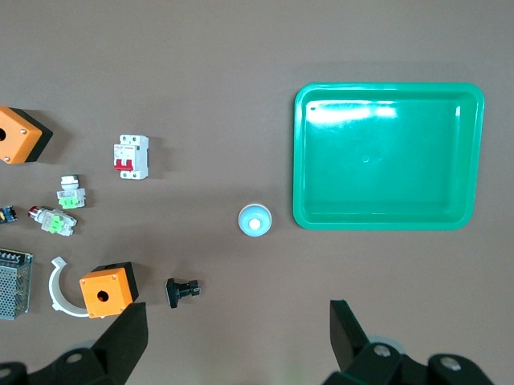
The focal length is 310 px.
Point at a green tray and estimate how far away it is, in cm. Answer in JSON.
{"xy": [386, 151], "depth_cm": 57.7}
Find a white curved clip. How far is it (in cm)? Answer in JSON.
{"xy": [59, 302], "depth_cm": 61.7}
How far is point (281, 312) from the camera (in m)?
0.634
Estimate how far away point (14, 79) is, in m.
0.571
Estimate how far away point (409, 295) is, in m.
0.624
